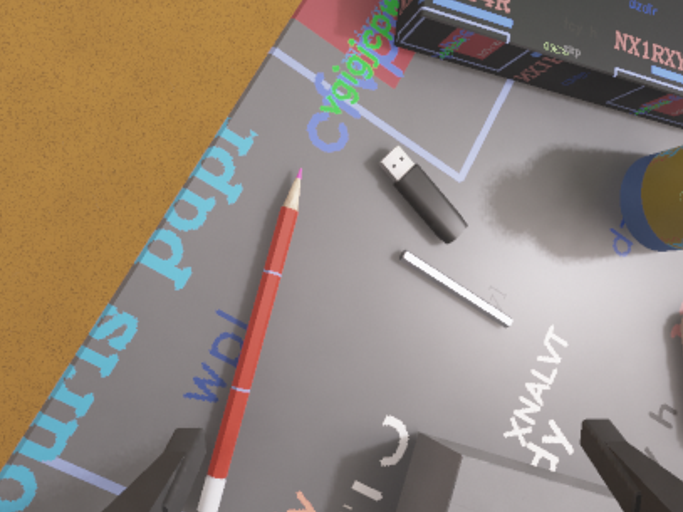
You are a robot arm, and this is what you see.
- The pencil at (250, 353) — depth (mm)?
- 235 millimeters
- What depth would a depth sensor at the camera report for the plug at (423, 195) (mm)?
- 259 millimeters
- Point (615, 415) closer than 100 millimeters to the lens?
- No
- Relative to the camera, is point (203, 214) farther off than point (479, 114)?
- No
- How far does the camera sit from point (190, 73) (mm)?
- 950 millimeters
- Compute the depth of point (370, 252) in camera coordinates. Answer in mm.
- 261 millimeters
